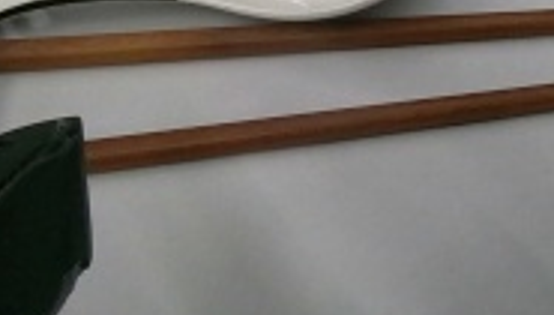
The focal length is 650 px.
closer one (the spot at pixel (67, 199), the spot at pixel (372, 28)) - The spot at pixel (67, 199)
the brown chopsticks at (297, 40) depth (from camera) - 16 centimeters
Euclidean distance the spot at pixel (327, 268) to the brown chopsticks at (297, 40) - 6 centimeters
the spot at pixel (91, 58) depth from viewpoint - 16 centimeters
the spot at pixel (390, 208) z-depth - 13 centimeters
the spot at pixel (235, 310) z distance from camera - 13 centimeters
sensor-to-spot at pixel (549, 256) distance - 12 centimeters
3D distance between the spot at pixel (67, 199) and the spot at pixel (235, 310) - 5 centimeters
